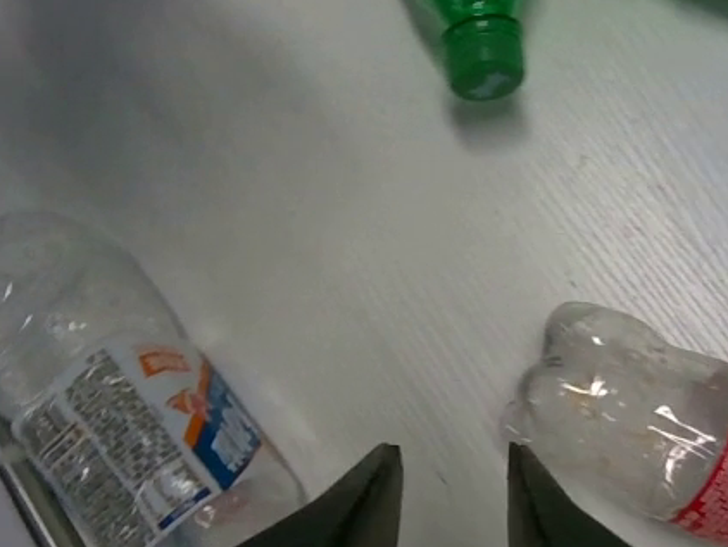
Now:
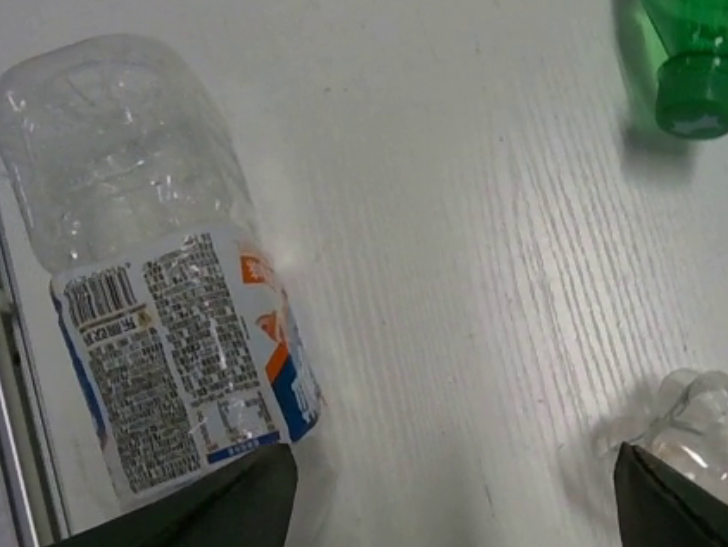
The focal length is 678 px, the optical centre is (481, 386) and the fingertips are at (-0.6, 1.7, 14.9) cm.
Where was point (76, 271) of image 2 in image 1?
[24, 414]
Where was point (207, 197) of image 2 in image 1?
[98, 319]
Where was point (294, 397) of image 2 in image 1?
[216, 454]
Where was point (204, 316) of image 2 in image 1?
[121, 415]
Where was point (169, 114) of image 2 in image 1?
[47, 267]
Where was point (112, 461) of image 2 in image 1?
out of view
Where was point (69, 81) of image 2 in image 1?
out of view
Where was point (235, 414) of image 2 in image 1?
[168, 485]
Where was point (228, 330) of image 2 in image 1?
[143, 419]
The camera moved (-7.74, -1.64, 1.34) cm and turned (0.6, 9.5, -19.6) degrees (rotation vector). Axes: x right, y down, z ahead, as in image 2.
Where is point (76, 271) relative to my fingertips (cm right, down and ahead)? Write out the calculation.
Match in image 1: (24, 414)
Lens distortion: small
Without the rotation = (24, 414) rotated by (-0.6, -9.5, 19.6) degrees = (-140, 228)
Disparity in x = -140 - 76 = -216 px
Pixels from centre = -140 - 481 = -621 px
Depth = (focal length · move right - pixels from centre · move ahead) / disparity = (678 · (-7.74) - (-621) · 1.34) / (-216) = (-5247.72 - (-832.14)) / (-216) = -4415.58 / (-216) = 20.4 cm
Right of the camera ≈ -12.3 cm
Down from the camera ≈ -3.5 cm
Offset = (right, down, depth) - fingertips = (-12.3, -3.5, 20.4) - (-0.6, 1.7, 14.9) = (-11.7, -5.2, 5.5) cm
Between the fingers? no
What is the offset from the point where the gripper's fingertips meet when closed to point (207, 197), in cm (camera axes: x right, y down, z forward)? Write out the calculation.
Match in image 1: (98, 319)
Lens distortion: small
Without the rotation = (98, 319) rotated by (-0.6, -9.5, 19.6) degrees = (-13, 160)
Disparity in x = -13 - 207 = -220 px
Pixels from centre = -13 - 481 = -494 px
Depth = (focal length · move right - pixels from centre · move ahead) / disparity = (678 · (-7.74) - (-494) · 1.34) / (-220) = (-5247.72 - (-661.96)) / (-220) = -4585.76 / (-220) = 20.8 cm
Right of the camera = (x - centre x) · depth / focal length = (207 - 481) · 20.8 / 678 = -8.4 cm
Down from the camera = (y - centre y) · depth / focal length = (197 - 386) · 20.8 / 678 = -5.8 cm
Offset = (right, down, depth) - fingertips = (-8.4, -5.8, 20.8) - (-0.6, 1.7, 14.9) = (-7.8, -7.5, 5.9) cm
Between the fingers? no
